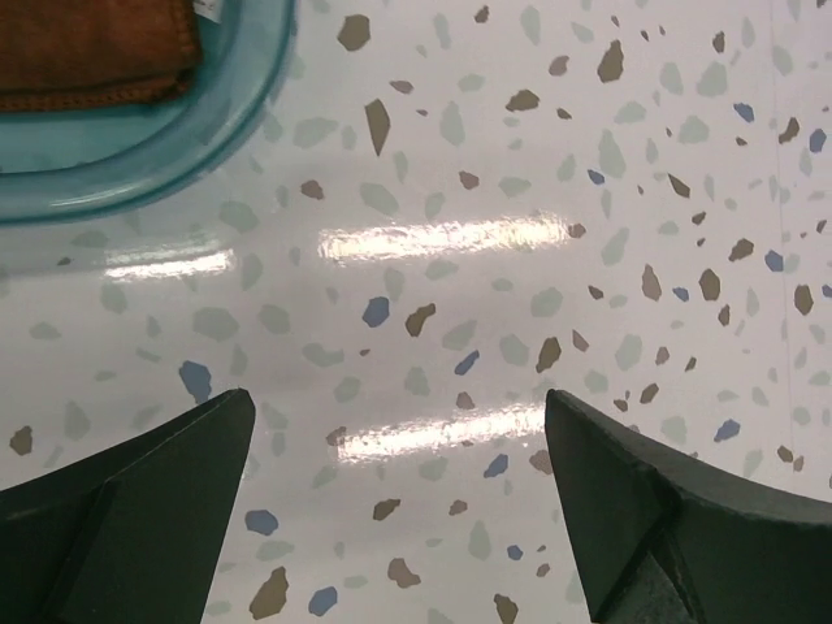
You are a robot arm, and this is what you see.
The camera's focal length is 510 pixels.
Prompt: Does the brown towel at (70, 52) sit on the left-hand side of the gripper in this picture? (Y/N)
Response: Y

Prompt: I'd like the distance from the camera to the brown towel. A rough figure will do.
Response: Approx. 20 centimetres

